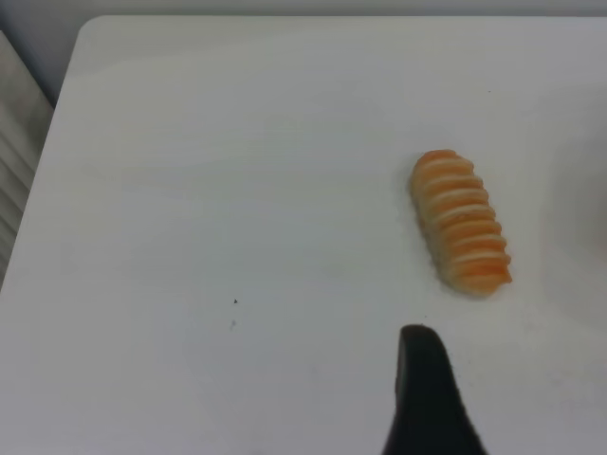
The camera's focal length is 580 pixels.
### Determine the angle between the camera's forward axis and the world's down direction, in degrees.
29

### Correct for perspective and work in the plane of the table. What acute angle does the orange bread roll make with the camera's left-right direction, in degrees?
78

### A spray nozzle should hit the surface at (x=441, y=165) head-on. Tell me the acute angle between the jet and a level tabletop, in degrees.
82

